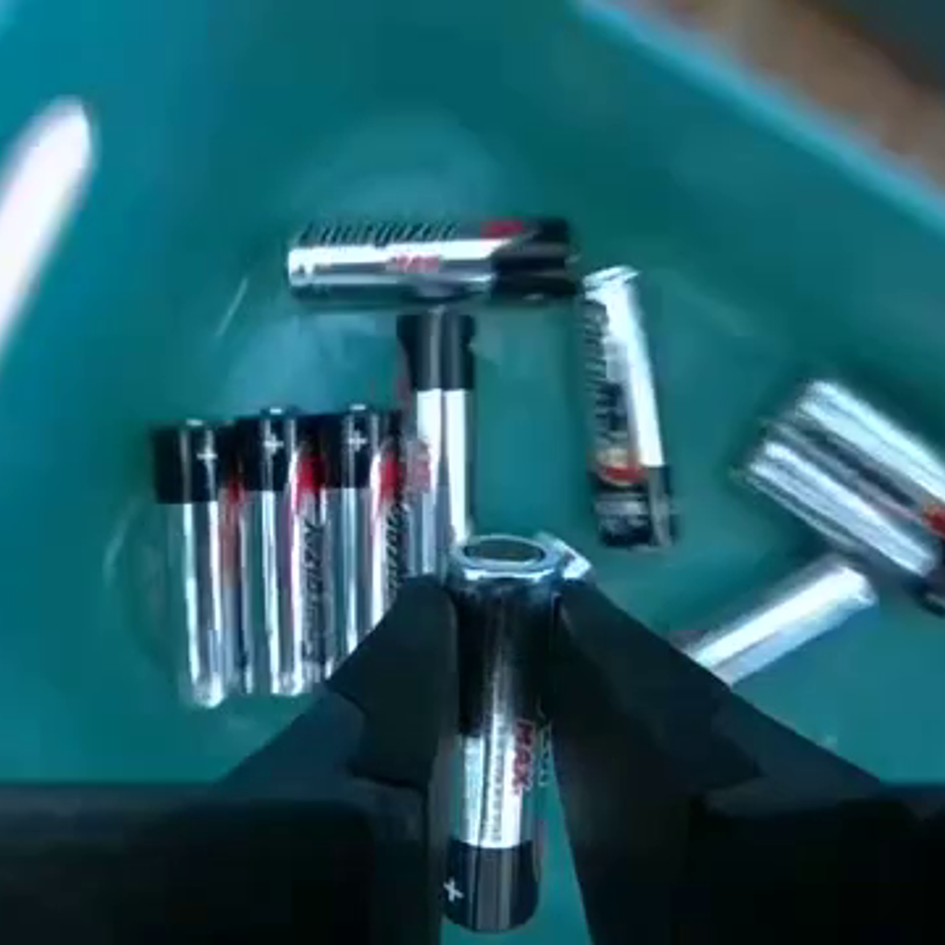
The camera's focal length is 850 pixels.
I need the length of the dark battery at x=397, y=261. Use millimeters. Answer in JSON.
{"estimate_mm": 49}

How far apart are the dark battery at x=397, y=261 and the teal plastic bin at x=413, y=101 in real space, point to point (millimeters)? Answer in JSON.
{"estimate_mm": 25}

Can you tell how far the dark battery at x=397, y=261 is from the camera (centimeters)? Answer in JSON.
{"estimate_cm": 14.4}

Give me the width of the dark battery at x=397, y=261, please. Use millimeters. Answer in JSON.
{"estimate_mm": 14}

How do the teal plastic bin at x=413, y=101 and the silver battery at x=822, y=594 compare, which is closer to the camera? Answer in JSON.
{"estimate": "teal plastic bin"}

